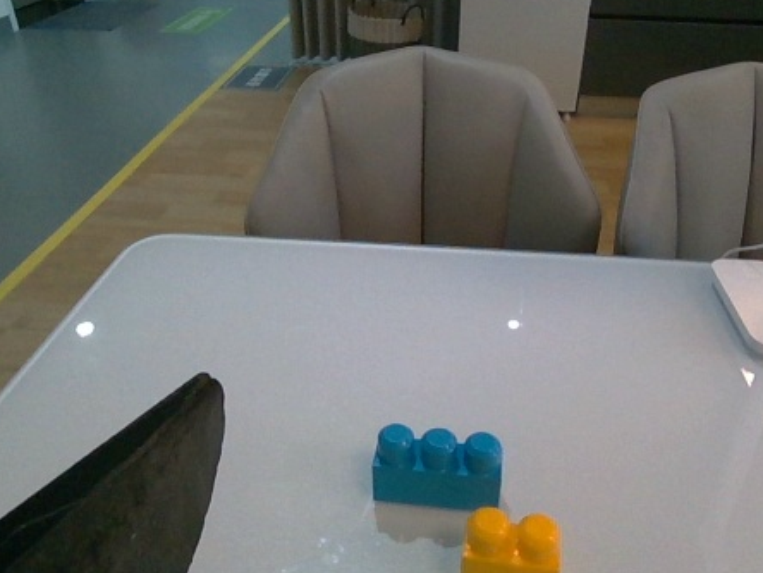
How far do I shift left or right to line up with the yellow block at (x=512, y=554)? 39 millimeters to the right.
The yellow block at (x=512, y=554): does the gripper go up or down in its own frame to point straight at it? Down.
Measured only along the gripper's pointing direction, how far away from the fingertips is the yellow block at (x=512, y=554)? 205 millimeters.
